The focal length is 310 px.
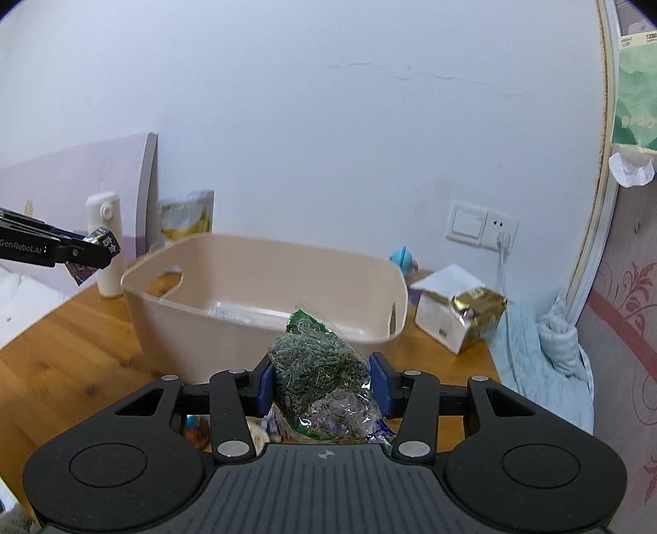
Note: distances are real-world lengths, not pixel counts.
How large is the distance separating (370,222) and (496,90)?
45.0cm

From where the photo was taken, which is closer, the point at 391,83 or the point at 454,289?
the point at 454,289

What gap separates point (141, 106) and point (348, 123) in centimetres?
61.9

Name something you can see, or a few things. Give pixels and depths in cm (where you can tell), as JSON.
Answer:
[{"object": "beige bin", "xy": [173, 329], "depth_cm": 25.9}, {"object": "light-blue cloth", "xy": [546, 362], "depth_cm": 48.6}, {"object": "gold bag", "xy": [460, 312], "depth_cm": 41.4}, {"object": "round wooden table", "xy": [62, 362]}]

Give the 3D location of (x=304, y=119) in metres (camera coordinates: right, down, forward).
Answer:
(-0.049, -0.388, 0.623)

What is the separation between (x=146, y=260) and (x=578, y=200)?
90.2 centimetres

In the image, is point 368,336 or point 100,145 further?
point 100,145

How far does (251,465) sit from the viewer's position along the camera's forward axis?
52 mm

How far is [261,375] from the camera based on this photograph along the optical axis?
0.11 m

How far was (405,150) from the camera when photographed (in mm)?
613

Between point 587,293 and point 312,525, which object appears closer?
point 312,525

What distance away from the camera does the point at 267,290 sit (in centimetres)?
45.4

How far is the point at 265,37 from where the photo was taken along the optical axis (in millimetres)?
542

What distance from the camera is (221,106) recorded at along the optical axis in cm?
63.7

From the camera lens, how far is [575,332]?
18.03 inches

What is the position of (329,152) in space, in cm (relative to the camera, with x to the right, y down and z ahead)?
(0.8, -31.0, 64.8)

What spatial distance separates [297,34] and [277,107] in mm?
196

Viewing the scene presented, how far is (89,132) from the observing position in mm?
717
